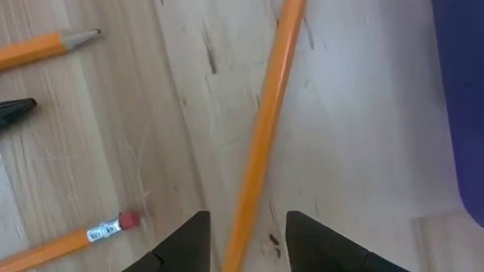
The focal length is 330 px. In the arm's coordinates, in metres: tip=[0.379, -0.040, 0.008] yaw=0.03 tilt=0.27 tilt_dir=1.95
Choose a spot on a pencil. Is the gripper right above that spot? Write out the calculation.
Pencil: at (259, 175)
Going straight down, the gripper lands at: (250, 210)
Error right in the image ≈ 0.003 m
Error up in the image ≈ 0.014 m
Image right, in the arm's axes = (cos(yaw), sin(yaw)) = (cos(0.03), sin(0.03)) = (1.000, 0.030)
Image up, in the arm's axes = (-sin(yaw), cos(yaw)) = (-0.030, 1.000)
Move = error right × image right + error up × image up = 0.003 × (1.000, 0.030) + 0.014 × (-0.030, 1.000) = (0.003, 0.014) m
Target = tip + move = (0.379, -0.040) + (0.003, 0.014) = (0.382, -0.026) m
Distance to move = √(0.003² + 0.014²) = 0.014 m
Lined up (within 0.02 m)? 0.014 < 0.02, so yes
